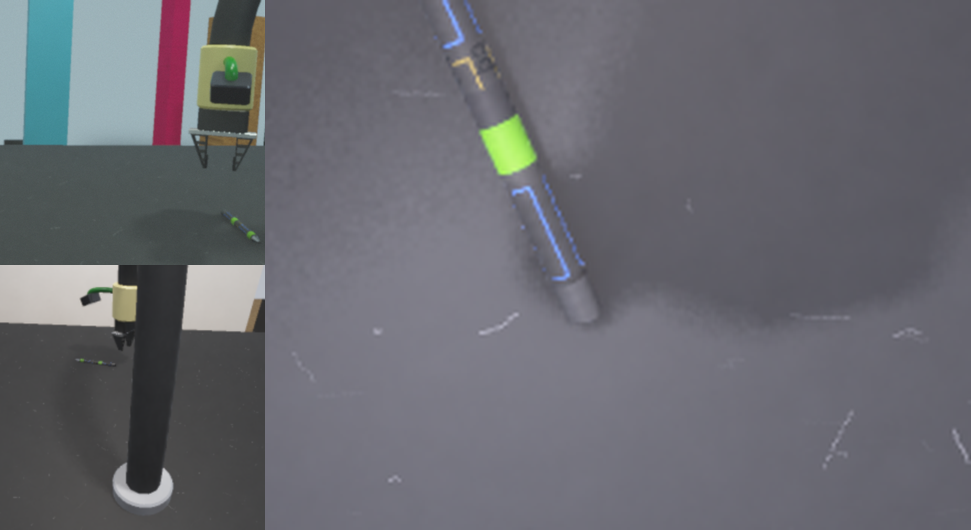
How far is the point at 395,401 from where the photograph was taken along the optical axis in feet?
0.593

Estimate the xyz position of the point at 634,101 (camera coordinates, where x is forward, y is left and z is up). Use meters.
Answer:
(0.153, -0.003, 0.033)

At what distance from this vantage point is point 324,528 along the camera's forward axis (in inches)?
7.74

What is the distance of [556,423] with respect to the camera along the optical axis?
0.605 ft

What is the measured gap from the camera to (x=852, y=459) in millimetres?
192

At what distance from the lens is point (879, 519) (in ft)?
0.657

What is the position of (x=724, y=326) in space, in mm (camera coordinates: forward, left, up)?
(175, -25, -15)

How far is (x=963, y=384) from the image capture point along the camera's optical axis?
0.601 feet

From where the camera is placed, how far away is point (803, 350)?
0.178m

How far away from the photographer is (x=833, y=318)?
0.175 meters

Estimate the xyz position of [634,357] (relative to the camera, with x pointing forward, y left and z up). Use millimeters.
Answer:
(177, -4, -22)

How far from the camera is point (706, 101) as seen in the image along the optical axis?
6.04 inches
